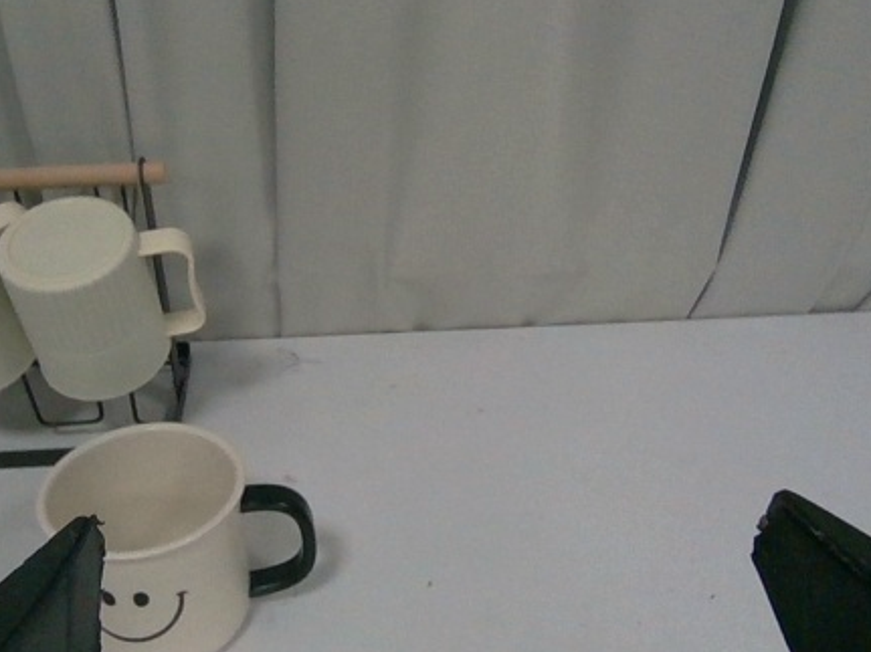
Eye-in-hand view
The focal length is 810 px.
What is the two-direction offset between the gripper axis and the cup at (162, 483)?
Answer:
left 9.8 centimetres; down 20.6 centimetres
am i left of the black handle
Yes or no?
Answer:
no
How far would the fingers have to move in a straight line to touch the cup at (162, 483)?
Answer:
approx 33.9 centimetres
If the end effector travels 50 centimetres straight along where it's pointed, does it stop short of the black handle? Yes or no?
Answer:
no
